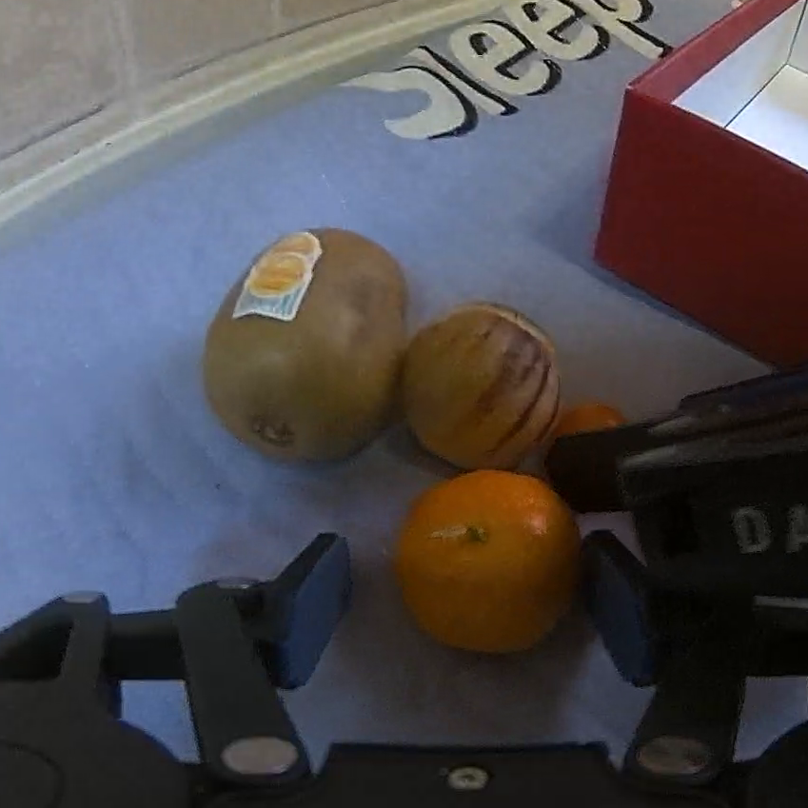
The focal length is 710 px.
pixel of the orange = [488, 559]
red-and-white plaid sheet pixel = not in frame
